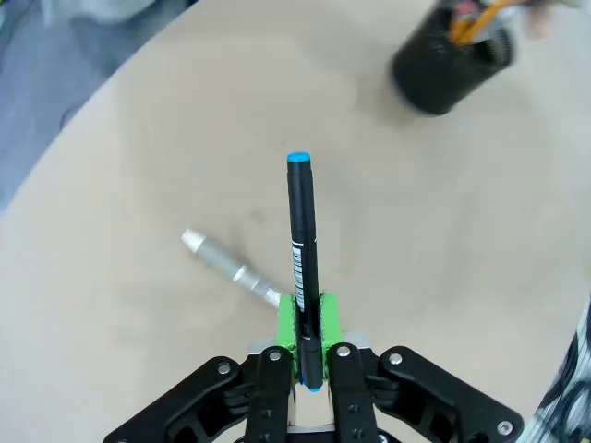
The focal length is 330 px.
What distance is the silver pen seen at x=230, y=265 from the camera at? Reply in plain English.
About 0.246m from the camera.

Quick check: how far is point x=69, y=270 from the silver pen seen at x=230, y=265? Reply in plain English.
Roughly 0.139m in a straight line.

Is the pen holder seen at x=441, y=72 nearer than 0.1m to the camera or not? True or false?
false

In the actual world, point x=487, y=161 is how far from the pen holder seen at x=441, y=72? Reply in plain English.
Looks like 0.118m.

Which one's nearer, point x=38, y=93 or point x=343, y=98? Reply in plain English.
It looks like point x=343, y=98 is nearer.

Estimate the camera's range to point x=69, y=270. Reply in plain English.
Roughly 0.232m.

